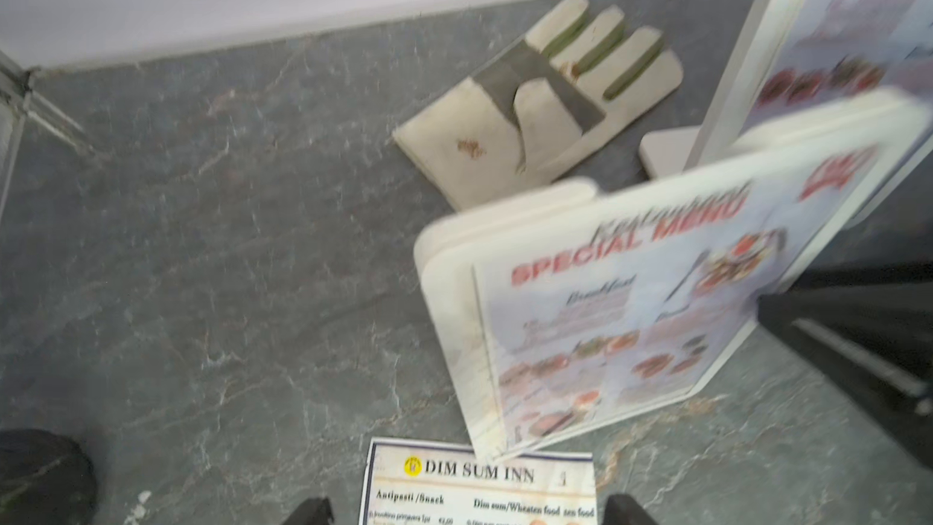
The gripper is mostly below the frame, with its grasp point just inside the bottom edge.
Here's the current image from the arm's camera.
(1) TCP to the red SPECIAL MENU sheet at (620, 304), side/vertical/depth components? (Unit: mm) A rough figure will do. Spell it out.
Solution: Right sixty-five millimetres, up ten millimetres, forward eighty-one millimetres.
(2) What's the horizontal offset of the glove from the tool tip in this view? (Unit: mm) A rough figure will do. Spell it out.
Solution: Right eighty-one millimetres.
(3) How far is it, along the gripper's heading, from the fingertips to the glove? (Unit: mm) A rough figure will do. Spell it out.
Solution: Three hundred fifty-two millimetres.
